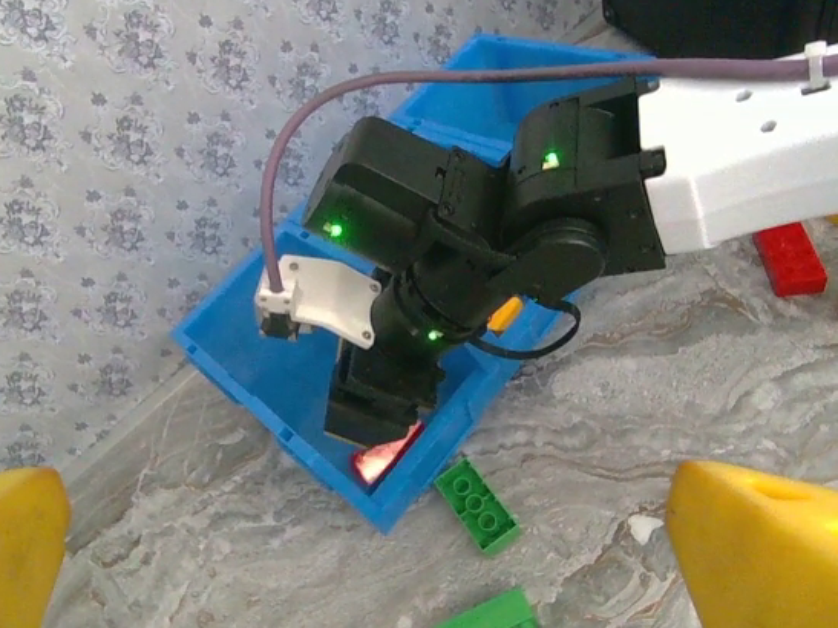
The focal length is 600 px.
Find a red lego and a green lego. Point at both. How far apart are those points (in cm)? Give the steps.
Red lego: at (795, 271), depth: about 46.1 cm
Green lego: at (478, 509), depth: about 44.3 cm
Offset across the image: about 30.6 cm
Depth offset = 46.1 - 44.3 = 1.8 cm
Distance = sqrt(offset across the image^2 + depth offset^2) = sqrt(30.6^2 + 1.8^2) = 30.7 cm
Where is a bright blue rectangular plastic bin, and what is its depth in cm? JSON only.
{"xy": [274, 379], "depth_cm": 60.1}
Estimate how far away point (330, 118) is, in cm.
65.6
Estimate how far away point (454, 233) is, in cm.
28.3
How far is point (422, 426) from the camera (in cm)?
47.2
